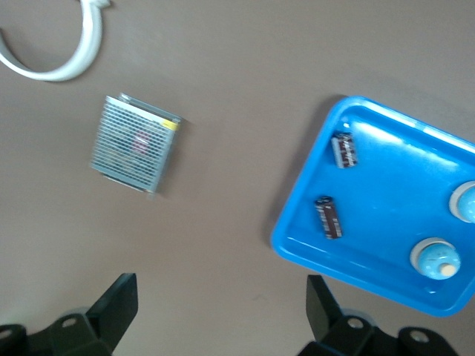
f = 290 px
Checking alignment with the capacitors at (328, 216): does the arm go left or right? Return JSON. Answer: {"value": "right"}
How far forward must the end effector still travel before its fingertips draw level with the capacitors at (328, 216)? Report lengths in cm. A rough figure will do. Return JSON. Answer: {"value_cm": 27}
